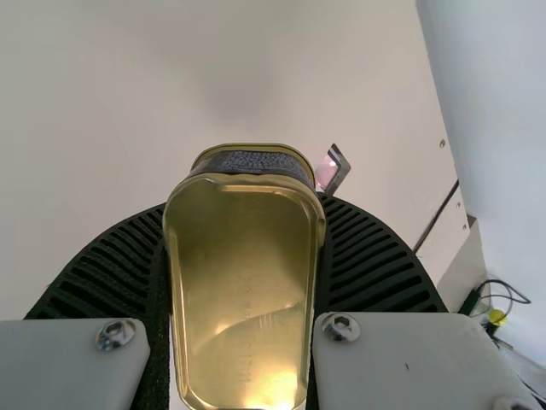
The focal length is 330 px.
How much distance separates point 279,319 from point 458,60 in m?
0.546

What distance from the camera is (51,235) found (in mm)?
246

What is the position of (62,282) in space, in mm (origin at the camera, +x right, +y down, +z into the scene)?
(-53, 21, 84)

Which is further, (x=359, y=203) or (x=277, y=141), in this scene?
(x=359, y=203)

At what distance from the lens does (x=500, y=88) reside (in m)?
0.499

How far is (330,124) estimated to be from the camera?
0.396m

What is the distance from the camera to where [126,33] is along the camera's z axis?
0.746 ft

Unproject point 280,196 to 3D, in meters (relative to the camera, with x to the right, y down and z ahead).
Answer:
(0.002, -0.001, 0.097)

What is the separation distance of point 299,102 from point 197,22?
135 mm

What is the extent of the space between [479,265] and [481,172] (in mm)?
581

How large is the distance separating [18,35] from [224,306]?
20.6 cm

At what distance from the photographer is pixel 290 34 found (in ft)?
1.024

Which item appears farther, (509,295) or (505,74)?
(509,295)

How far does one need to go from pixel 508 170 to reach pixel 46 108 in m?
0.739

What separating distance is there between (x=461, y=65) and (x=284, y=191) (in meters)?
0.542

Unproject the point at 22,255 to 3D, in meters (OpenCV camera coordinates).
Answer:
(-0.182, 0.041, 0.239)

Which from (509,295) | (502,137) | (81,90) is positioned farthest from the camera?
(509,295)

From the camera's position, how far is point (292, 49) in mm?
320

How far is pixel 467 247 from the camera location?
0.976 m

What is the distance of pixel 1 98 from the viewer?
0.199 meters

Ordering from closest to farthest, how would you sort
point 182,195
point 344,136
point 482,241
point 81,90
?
point 182,195 < point 81,90 < point 344,136 < point 482,241

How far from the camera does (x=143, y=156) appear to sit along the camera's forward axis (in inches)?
10.57

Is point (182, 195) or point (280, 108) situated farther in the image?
point (280, 108)
